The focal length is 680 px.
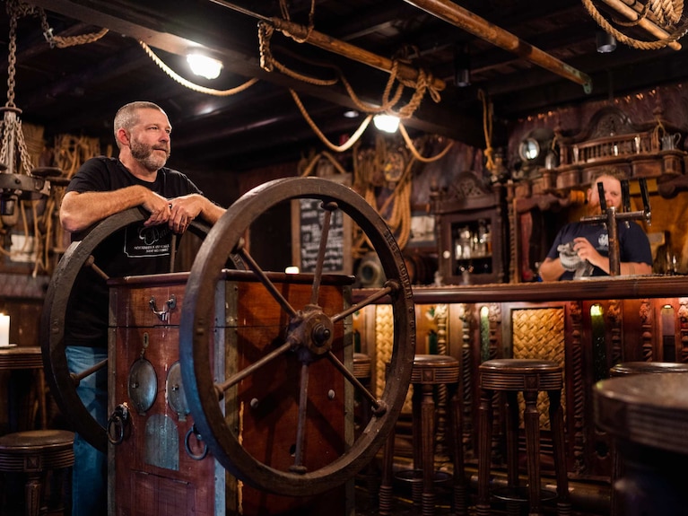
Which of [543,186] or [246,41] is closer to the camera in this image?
[246,41]

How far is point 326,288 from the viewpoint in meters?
2.10

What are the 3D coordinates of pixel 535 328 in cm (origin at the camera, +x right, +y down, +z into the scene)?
(114, 42, 403)

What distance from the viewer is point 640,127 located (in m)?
5.55

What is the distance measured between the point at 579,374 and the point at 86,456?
2.66 m

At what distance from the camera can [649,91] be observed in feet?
19.6

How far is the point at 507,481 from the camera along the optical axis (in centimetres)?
384

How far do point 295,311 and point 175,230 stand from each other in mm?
648

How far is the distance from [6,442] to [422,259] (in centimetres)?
470

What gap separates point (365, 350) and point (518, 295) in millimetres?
1335

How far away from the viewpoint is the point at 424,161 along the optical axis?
6926mm

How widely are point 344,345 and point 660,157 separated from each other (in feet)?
14.0

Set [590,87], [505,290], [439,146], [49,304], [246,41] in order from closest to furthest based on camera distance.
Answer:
[49,304] < [505,290] < [246,41] < [590,87] < [439,146]

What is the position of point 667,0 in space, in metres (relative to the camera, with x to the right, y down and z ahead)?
(1.79, -1.42, 3.73)

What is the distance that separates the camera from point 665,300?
3.56m

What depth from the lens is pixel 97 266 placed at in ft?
7.82

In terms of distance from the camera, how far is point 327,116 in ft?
24.1

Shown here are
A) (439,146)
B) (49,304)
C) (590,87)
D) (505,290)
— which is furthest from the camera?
(439,146)

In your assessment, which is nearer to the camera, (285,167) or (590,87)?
(590,87)

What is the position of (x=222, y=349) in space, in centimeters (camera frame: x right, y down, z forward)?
(-32, 24, 177)

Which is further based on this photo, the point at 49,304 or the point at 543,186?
the point at 543,186

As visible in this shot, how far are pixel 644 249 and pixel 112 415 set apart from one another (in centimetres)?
375

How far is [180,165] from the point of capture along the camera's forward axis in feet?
27.9
